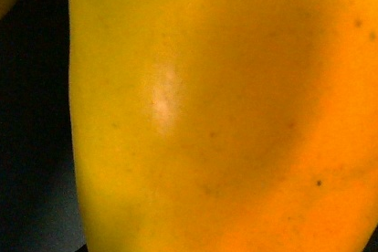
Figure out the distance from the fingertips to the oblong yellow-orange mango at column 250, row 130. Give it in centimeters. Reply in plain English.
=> Straight-line range from the fingertips to the oblong yellow-orange mango at column 250, row 130: 5.5 cm.
